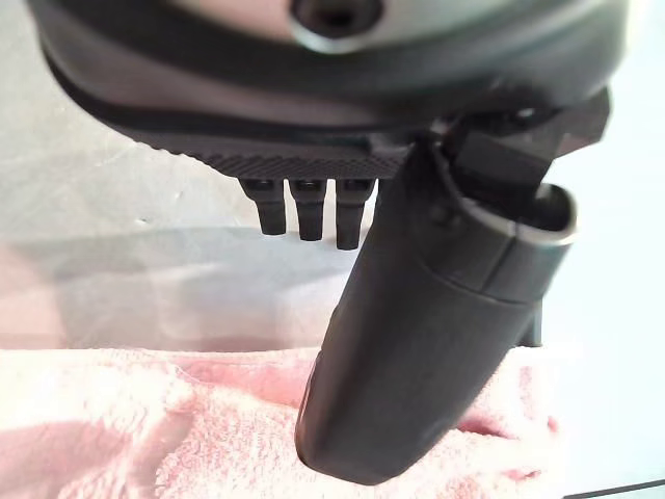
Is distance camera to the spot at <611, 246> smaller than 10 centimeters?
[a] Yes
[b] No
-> [b]
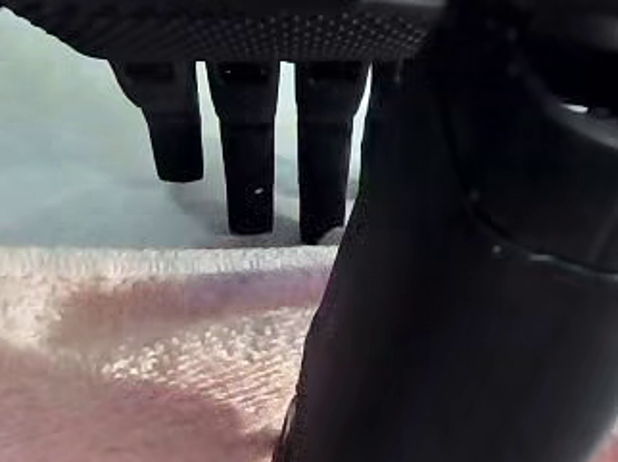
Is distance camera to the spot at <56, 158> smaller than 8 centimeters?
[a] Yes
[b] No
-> [b]
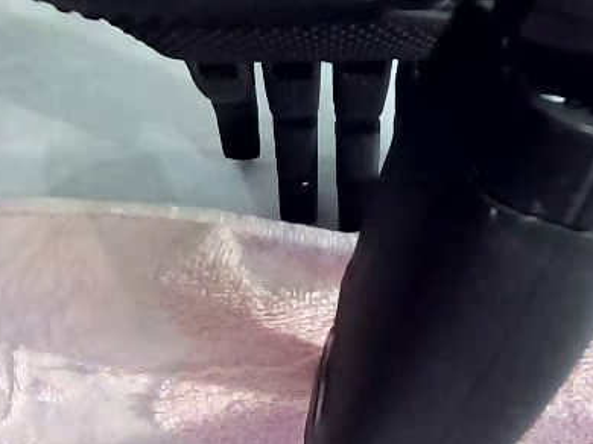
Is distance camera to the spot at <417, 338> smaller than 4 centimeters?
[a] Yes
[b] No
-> [b]
